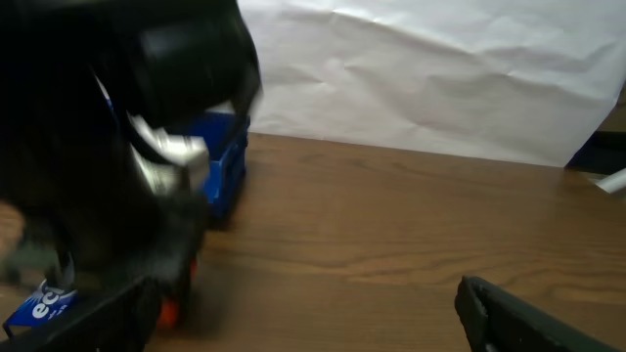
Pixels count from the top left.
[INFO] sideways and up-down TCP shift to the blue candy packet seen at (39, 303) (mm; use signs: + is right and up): [-204, -120]
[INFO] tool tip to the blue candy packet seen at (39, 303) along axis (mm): 87
